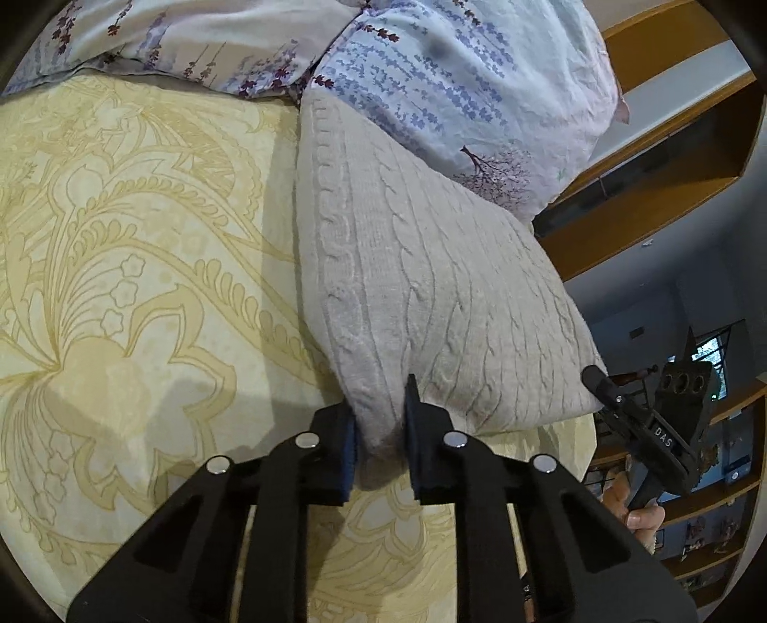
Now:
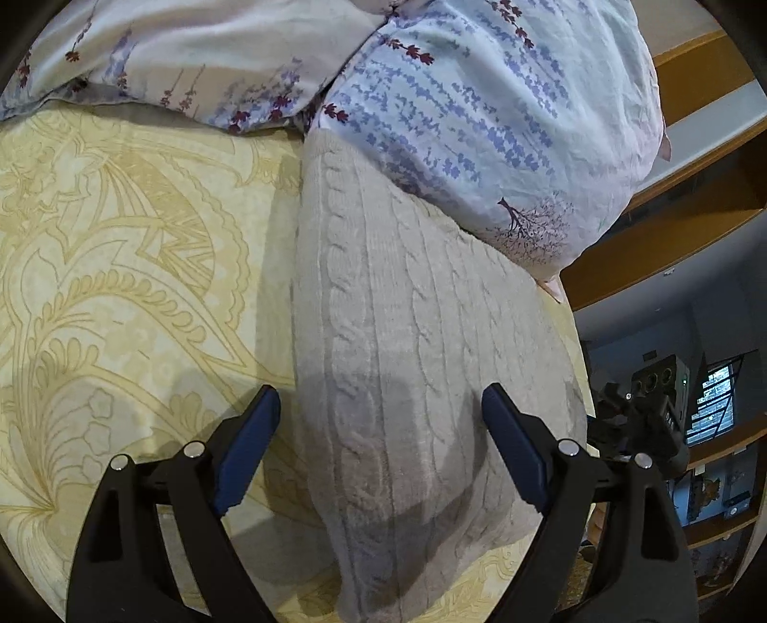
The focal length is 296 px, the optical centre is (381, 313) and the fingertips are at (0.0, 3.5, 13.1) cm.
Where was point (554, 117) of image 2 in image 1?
[501, 77]
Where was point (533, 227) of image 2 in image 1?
[495, 173]
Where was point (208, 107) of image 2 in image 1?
[223, 76]
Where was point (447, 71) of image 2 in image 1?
[410, 46]
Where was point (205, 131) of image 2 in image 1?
[219, 96]
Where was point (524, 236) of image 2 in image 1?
[488, 182]
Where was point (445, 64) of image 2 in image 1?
[408, 41]
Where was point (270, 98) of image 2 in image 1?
[272, 70]
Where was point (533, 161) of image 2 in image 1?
[487, 113]
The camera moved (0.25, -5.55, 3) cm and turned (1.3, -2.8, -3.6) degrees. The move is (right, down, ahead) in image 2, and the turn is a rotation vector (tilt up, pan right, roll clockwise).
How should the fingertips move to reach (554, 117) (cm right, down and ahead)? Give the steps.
Match in image 1: (501, 77)
Lens distortion: too large to triangulate
Depth by eye ≈ 15.7 cm
Right of the camera ≈ 13.0 cm
Down from the camera ≈ -14.7 cm
From the fingertips = (right, down, depth) - fingertips = (13.0, -14.7, 15.7) - (0.0, 3.5, 13.1) = (13.0, -18.2, 2.6) cm
Would closing now pinch that exact spot? no
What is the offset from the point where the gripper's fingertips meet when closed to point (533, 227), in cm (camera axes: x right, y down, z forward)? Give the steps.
Match in image 1: (495, 173)
Lens distortion: too large to triangulate
Depth by eye ≈ 24.9 cm
Right of the camera ≈ 14.6 cm
Down from the camera ≈ -8.3 cm
From the fingertips = (right, down, depth) - fingertips = (14.6, -8.3, 24.9) - (0.0, 3.5, 13.1) = (14.6, -11.8, 11.8) cm
Would closing now pinch that exact spot? no
